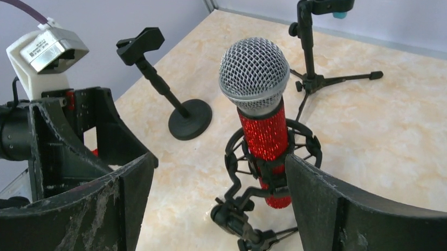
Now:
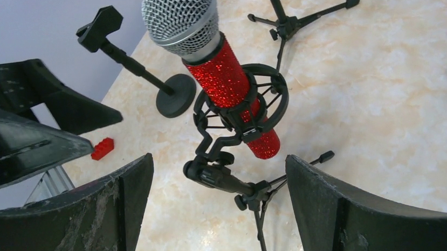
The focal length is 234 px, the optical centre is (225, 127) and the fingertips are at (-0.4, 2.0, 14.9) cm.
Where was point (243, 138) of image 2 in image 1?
[275, 193]
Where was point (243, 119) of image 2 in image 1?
[275, 173]
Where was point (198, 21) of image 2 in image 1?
[272, 87]
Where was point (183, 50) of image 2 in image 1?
[249, 106]
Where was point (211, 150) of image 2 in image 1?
[241, 198]
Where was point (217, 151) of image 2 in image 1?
[245, 200]
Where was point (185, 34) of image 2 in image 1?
[258, 96]
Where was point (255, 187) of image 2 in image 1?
[262, 236]
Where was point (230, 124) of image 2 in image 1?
[259, 173]
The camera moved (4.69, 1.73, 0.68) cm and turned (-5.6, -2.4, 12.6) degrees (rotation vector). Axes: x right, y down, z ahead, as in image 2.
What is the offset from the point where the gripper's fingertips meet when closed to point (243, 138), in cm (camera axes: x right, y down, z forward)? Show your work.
In image 1: (275, 193)
Lens distortion: small
Corrected for the turn = (275, 193) rotated by (5.6, 2.4, -12.6) degrees = (295, 156)
Shift in x = 295 - 243 = 52 px
Pixels from centre = 295 - 225 = 70 px
Depth = (focal length × move right - pixels from centre × move ahead) / shift = (234 × 4.69 - 70 × 0.68) / 52 = (1097.46 - 47.6) / 52 = 1049.86 / 52 = 20.2 cm
Right of the camera = (x - centre x) × depth / focal length = (243 - 225) × 20.2 / 234 = 1.6 cm
Down from the camera = (y - centre y) × depth / focal length = (138 - 127) × 20.2 / 234 = 0.9 cm
Offset = (right, down, depth) - fingertips = (1.6, 0.9, 20.2) - (-0.4, 2.0, 14.9) = (2.0, -1.1, 5.3) cm
Between the fingers? no
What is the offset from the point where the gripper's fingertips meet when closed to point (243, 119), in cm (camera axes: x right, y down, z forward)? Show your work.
In image 1: (275, 173)
Lens distortion: small
Corrected for the turn = (275, 173) rotated by (5.6, 2.4, -12.6) degrees = (291, 137)
Shift in x = 291 - 243 = 48 px
Pixels from centre = 291 - 225 = 66 px
Depth = (focal length × move right - pixels from centre × move ahead) / shift = (234 × 4.69 - 66 × 0.68) / 48 = (1097.46 - 44.88) / 48 = 1052.58 / 48 = 21.9 cm
Right of the camera = (x - centre x) × depth / focal length = (243 - 225) × 21.9 / 234 = 1.7 cm
Down from the camera = (y - centre y) × depth / focal length = (119 - 127) × 21.9 / 234 = -0.7 cm
Offset = (right, down, depth) - fingertips = (1.7, -0.7, 21.9) - (-0.4, 2.0, 14.9) = (2.1, -2.7, 7.0) cm
Between the fingers? no
